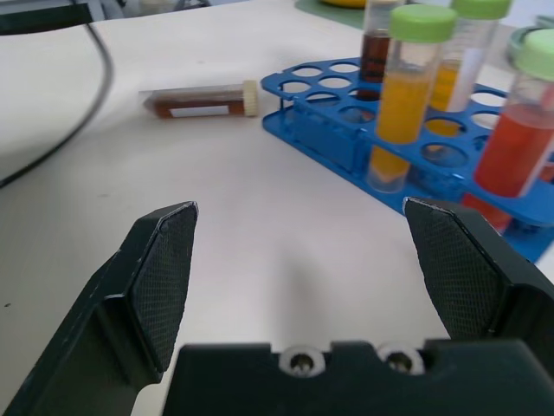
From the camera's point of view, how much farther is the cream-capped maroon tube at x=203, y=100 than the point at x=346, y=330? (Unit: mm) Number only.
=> 159
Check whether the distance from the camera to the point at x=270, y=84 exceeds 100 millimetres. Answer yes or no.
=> yes
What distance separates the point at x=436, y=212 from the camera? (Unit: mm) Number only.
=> 85
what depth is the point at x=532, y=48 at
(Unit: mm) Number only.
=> 145
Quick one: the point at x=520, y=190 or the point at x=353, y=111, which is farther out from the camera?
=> point at x=353, y=111
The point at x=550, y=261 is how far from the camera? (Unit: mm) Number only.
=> 203
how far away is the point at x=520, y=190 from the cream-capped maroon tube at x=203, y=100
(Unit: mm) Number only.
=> 266
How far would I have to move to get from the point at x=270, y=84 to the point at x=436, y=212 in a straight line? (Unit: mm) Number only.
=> 247
